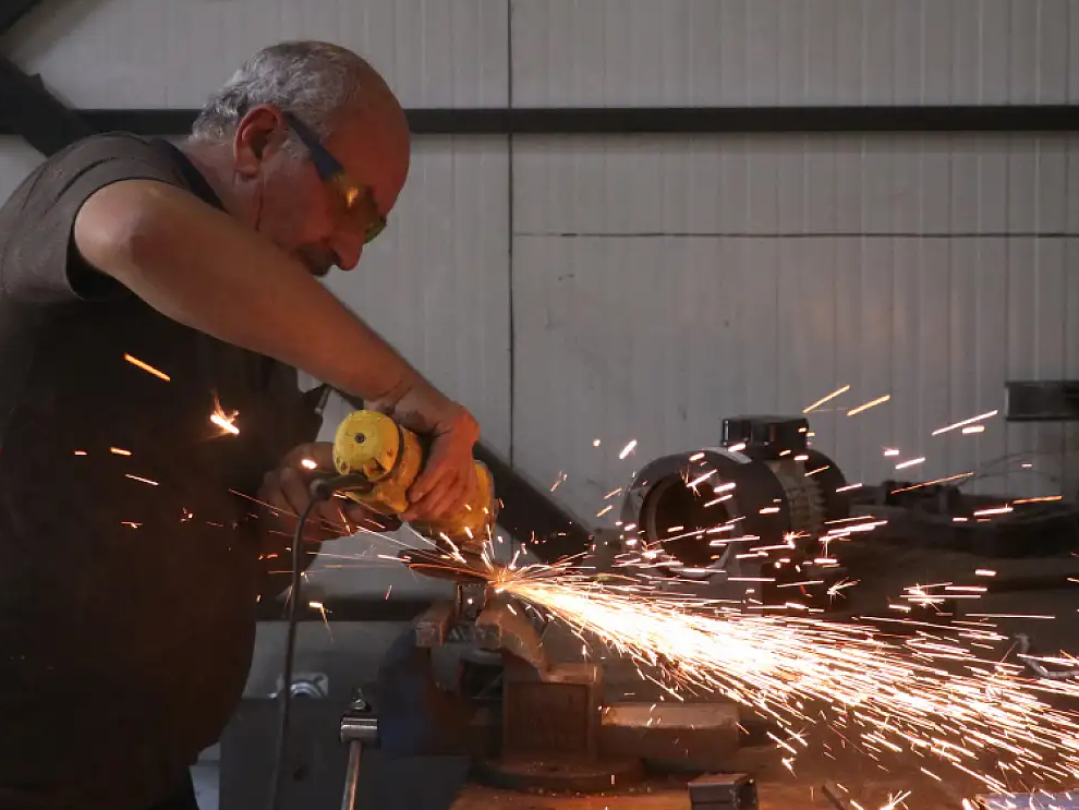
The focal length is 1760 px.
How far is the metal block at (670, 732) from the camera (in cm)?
244.3
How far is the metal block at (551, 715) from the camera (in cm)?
248.0
